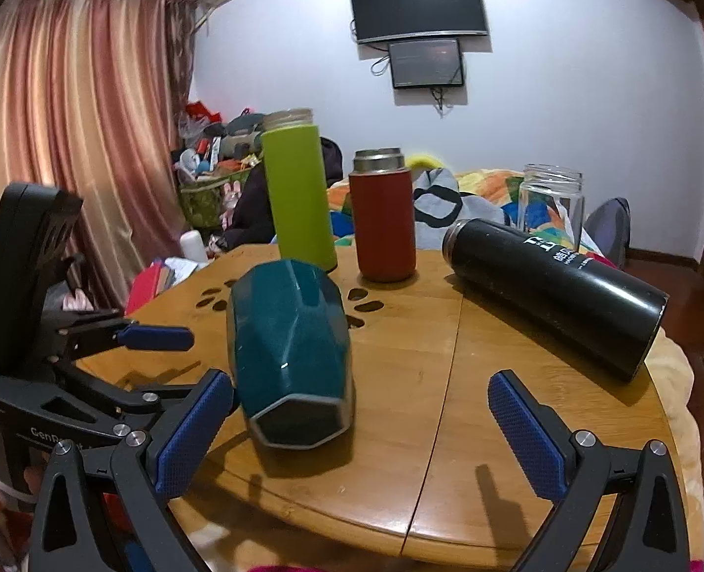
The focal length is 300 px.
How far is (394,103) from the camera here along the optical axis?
155.1 cm

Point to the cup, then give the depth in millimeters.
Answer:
[291, 346], 124 millimeters

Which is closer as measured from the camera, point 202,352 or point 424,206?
point 202,352

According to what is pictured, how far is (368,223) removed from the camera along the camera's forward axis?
0.28 m

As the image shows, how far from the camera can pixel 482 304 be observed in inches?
9.88

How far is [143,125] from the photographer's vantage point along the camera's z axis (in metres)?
1.45

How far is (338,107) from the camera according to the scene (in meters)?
1.67

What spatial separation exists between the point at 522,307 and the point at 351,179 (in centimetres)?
18.8

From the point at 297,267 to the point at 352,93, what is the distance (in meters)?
1.84

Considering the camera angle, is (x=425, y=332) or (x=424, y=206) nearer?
(x=425, y=332)

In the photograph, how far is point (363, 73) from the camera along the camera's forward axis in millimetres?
1504

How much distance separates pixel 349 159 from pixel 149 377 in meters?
1.86

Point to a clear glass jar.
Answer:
[551,203]

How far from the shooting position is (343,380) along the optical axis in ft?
0.42

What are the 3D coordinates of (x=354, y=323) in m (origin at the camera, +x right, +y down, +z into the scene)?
(0.002, 0.030, 0.247)

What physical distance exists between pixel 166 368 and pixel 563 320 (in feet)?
0.99

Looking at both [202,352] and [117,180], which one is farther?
[117,180]

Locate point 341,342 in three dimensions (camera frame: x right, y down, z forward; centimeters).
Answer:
(-0.5, 2.7, 14.5)

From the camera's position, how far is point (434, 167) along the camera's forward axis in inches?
65.41
